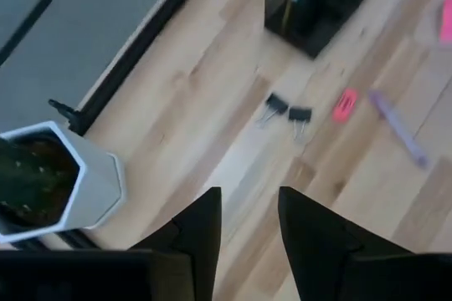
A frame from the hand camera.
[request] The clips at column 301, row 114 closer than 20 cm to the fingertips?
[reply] No
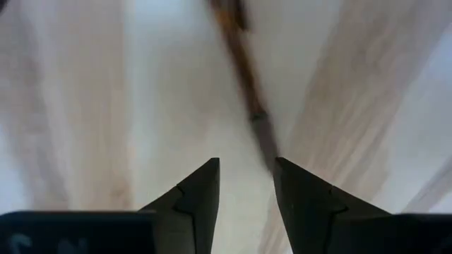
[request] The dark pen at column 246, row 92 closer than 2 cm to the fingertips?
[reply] No
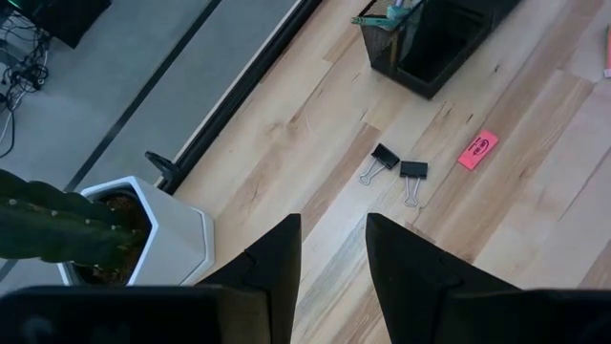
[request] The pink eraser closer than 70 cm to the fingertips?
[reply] Yes
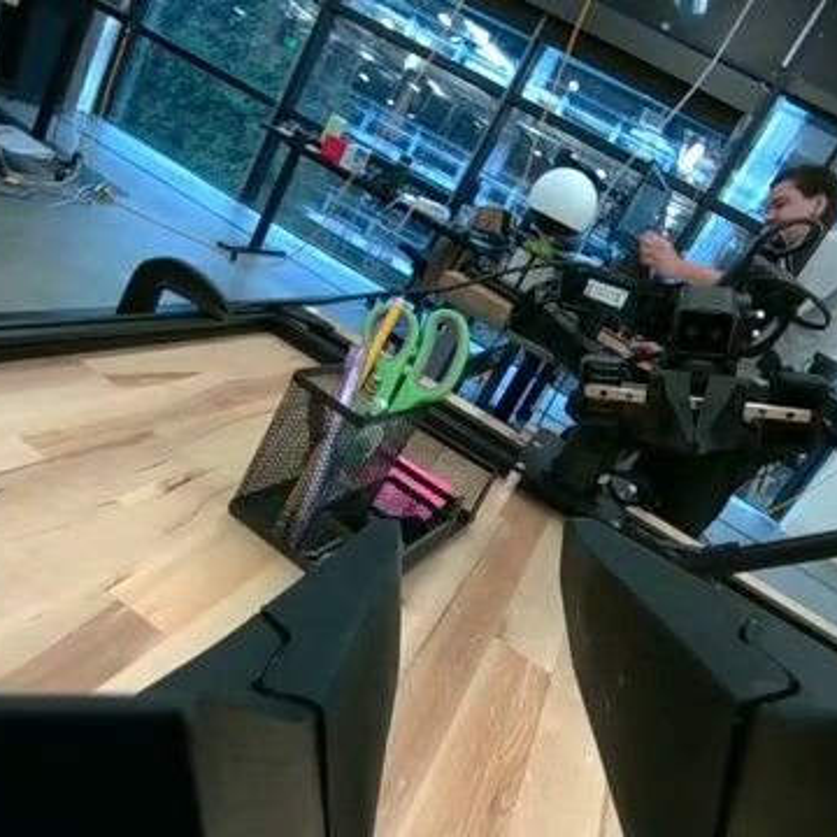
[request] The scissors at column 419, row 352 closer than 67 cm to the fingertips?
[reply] Yes
